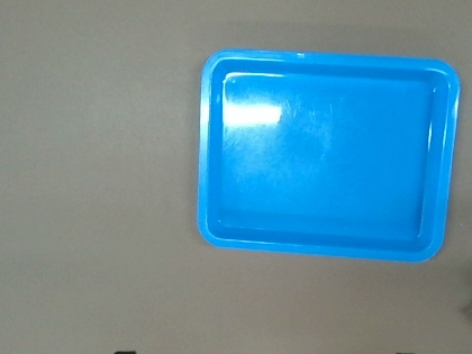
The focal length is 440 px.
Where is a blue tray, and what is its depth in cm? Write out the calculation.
Pixel: (326, 148)
Edges: (200, 148), (451, 162)
Span in pixels = √((451 − 200)² + (162 − 148)²) = 251 px
Physical span ≈ 33.6 cm
Distance from the camera = focal length × physical span ÷ span in pixels = 440 × 33.6 ÷ 251 = 58.9 cm
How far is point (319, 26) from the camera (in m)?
0.581
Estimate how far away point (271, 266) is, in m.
0.632
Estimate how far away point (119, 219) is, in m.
0.636
